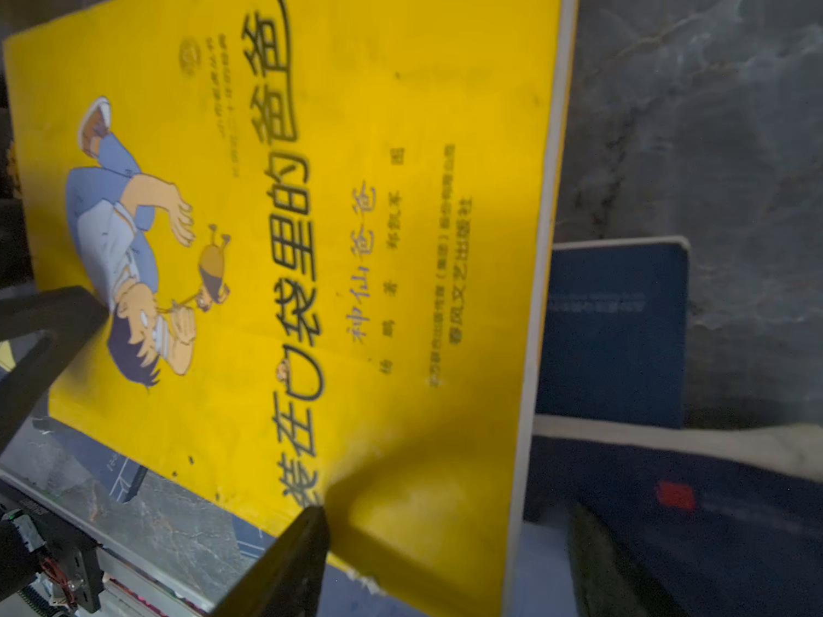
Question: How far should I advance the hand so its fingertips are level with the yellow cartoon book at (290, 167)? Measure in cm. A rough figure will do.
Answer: roughly 4cm

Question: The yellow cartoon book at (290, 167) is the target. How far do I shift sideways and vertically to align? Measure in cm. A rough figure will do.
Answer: left: 4cm / up: 8cm

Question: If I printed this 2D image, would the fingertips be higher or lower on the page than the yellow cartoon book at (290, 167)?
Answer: lower

